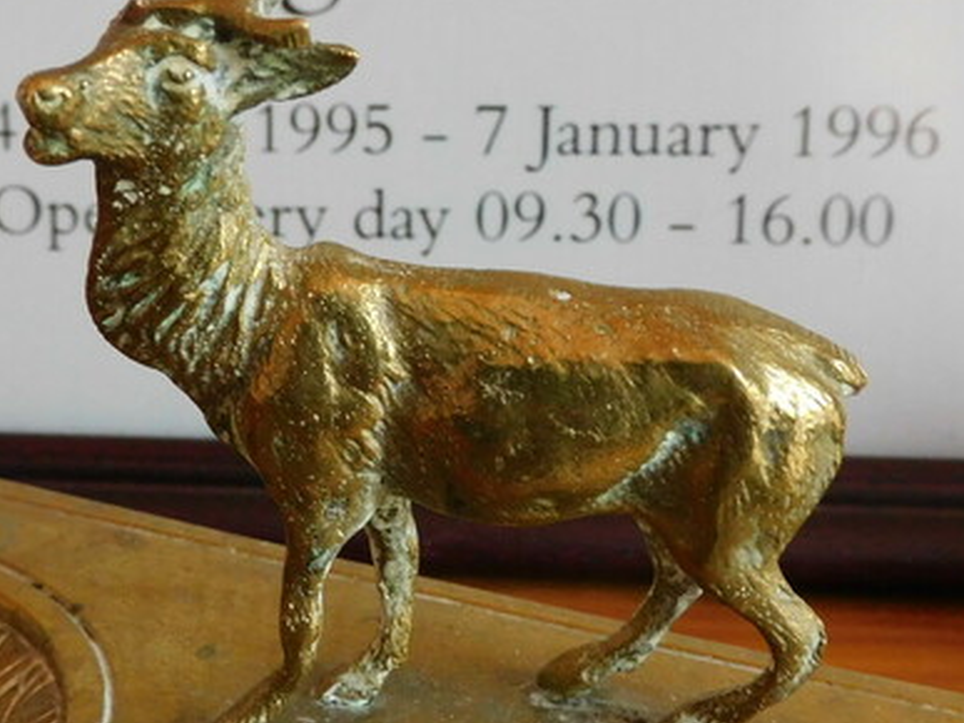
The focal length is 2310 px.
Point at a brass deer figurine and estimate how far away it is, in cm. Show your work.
Position in the image: (414, 335)
Edges: (100, 43), (795, 686)
Apparent size = sqrt((795 - 100)^2 + (686 - 43)^2) = 947 px
Real size: about 8.8 cm
Distance = focal length * real size / apparent size = 2310 * 8.8 / 947 = 21.5 cm
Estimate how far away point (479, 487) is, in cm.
21.9
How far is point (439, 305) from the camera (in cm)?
21.7
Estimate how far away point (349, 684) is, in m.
0.24
